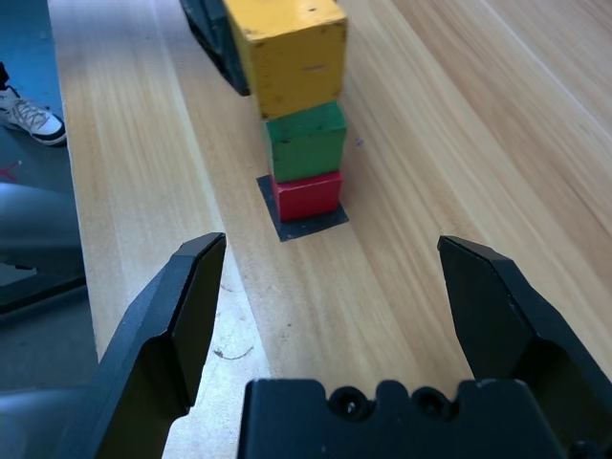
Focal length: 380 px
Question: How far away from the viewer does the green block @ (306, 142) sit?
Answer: 7.9 in

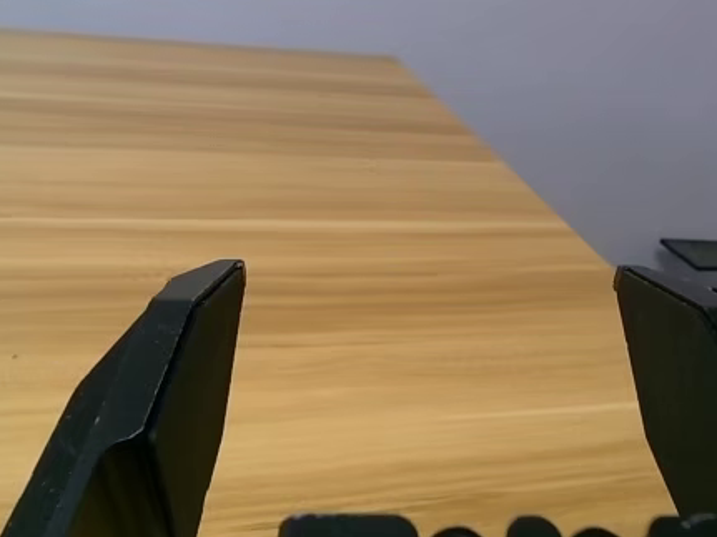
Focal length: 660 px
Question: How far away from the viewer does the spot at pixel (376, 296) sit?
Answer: 17.3 in

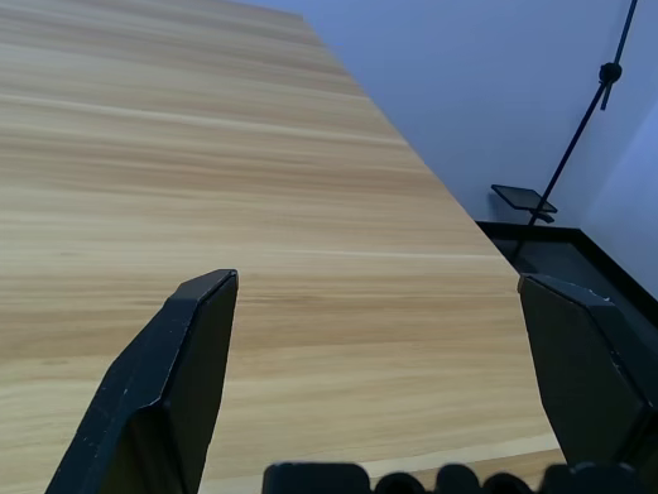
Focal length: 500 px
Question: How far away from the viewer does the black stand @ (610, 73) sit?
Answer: 64.5 in

